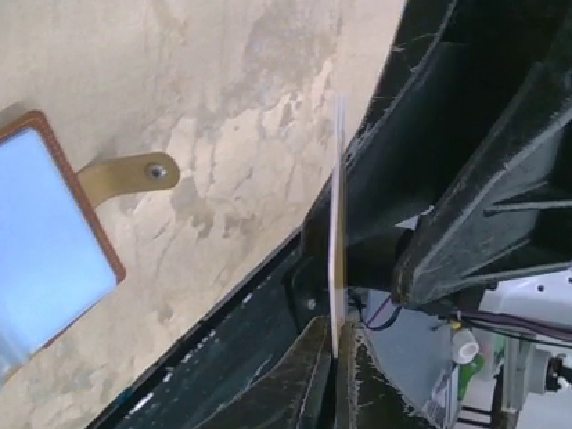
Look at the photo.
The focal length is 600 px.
Query: What's the length of the vector from pixel (418,51) to pixel (400,396), in inches?
Result: Around 5.1 in.
Query: How far does pixel (144,271) sit from pixel (20,80), in inches?
Result: Around 5.1 in.
Query: For this photo, is pixel (341,8) or pixel (400,396) closer to the camera?
Result: Pixel (400,396).
Query: Distance of pixel (144,271) from the lens, in inches?
Result: Around 14.6 in.
